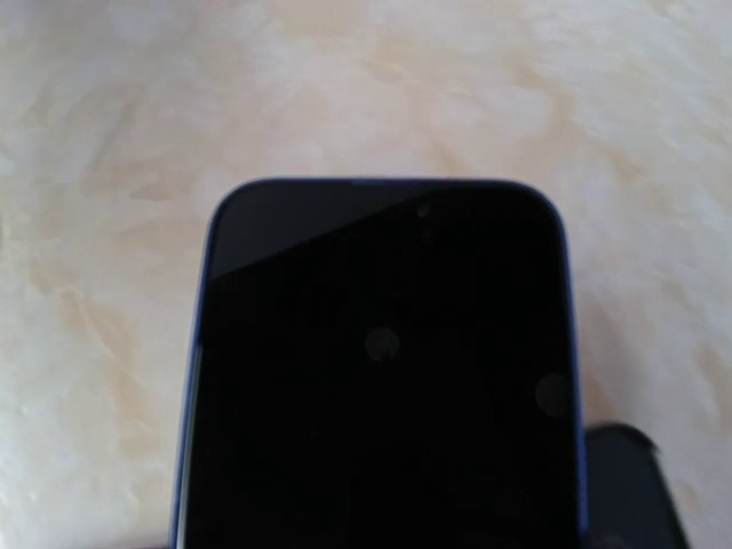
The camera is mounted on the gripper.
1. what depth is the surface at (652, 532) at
15.6 centimetres or so.
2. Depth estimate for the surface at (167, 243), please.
Roughly 18.4 centimetres from the viewpoint.
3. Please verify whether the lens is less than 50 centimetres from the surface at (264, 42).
yes
